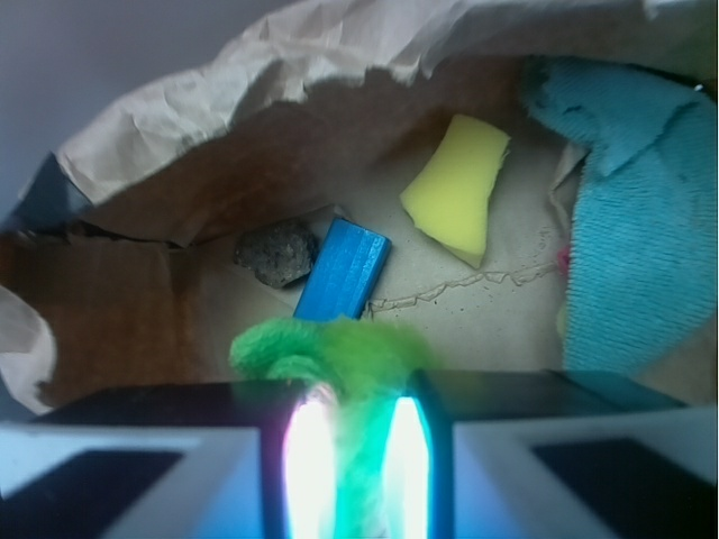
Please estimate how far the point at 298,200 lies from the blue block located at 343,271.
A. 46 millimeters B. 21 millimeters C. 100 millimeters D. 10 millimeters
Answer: A
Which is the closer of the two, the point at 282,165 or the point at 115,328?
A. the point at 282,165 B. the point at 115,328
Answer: B
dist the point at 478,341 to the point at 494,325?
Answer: 11 millimeters
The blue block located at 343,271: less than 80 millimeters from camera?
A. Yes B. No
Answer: B
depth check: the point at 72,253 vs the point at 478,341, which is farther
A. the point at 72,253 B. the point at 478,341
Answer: B
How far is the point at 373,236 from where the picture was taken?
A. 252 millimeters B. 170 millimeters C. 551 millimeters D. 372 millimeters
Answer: B
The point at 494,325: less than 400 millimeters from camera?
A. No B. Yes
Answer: B
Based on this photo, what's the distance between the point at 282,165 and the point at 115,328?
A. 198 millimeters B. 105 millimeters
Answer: B
